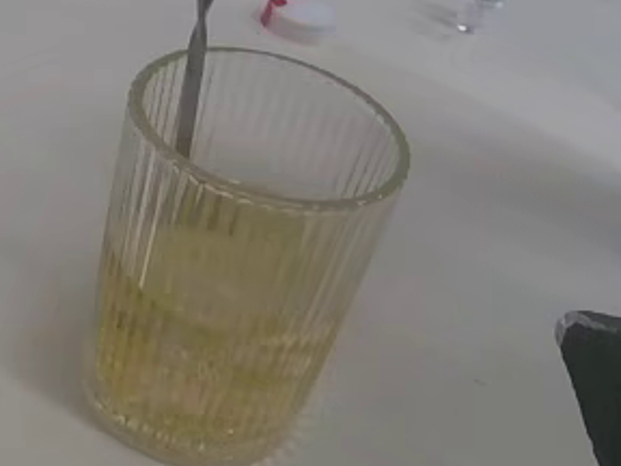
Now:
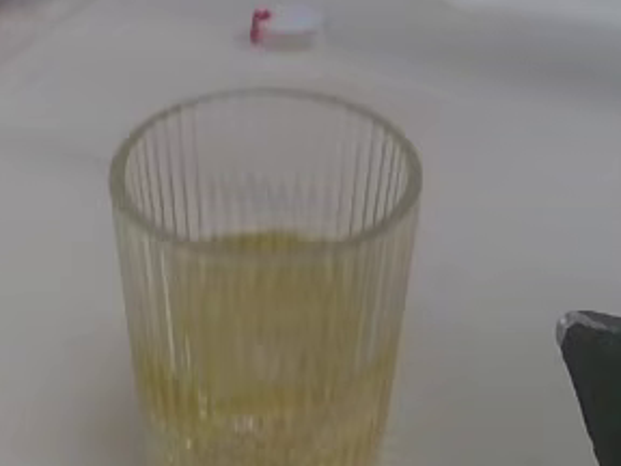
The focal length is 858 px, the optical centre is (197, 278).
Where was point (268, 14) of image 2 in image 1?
[284, 1]
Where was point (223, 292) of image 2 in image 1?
[208, 221]
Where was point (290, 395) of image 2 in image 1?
[239, 335]
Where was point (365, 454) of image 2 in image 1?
[286, 411]
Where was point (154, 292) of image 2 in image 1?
[144, 206]
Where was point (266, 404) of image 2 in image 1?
[215, 337]
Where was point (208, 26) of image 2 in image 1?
out of view
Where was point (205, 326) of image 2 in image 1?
[183, 250]
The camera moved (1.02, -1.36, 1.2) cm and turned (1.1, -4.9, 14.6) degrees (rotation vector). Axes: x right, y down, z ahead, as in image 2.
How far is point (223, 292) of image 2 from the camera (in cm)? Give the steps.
Same point in image 1: (208, 221)
Lens distortion: small
Corrected for the turn = (208, 221) rotated by (-1.1, 4.9, -14.6) degrees = (268, 227)
Parallax in y = 227 - 292 = -65 px
Pixels from centre = 227 - 278 = -51 px
Depth = (focal length · move down - pixels from centre · move ahead) / parallax = (858 · (-1.36) - (-51) · 1.2) / (-65) = (-1166.88 - (-61.2)) / (-65) = -1105.68 / (-65) = 17.0 cm
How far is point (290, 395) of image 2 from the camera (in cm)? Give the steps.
Same point in image 1: (239, 335)
Lens distortion: small
Corrected for the turn = (239, 335) rotated by (-1.1, 4.9, -14.6) degrees = (328, 330)
Parallax in y = 330 - 395 = -65 px
Pixels from centre = 330 - 278 = 52 px
Depth = (focal length · move down - pixels from centre · move ahead) / parallax = (858 · (-1.36) - 52 · 1.2) / (-65) = (-1166.88 - 62.4) / (-65) = -1229.28 / (-65) = 18.9 cm
